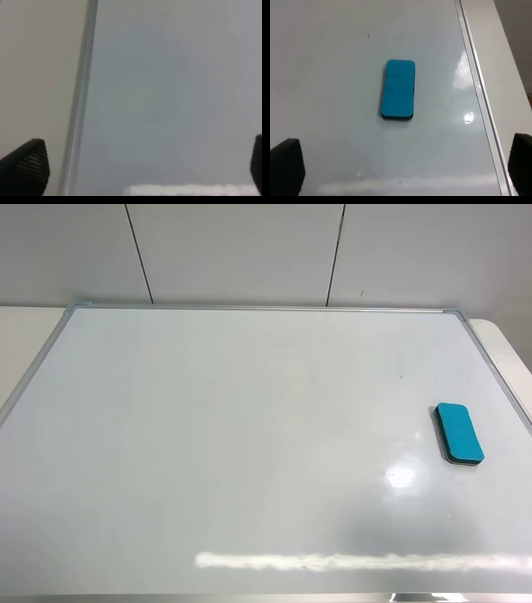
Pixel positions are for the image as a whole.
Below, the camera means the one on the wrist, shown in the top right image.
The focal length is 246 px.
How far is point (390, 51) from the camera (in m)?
0.465
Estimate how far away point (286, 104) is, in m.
0.403
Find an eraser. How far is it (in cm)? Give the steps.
Location: (397, 90)
Opposite edges: (383, 89), (414, 90)
Apparent size = sqrt((414 - 383)^2 + (90 - 89)^2) = 31 px
Real size ≈ 5.0 cm
Distance = focal length * real size / apparent size = 246 * 5.0 / 31 = 39.7 cm
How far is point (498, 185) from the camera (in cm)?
33.0
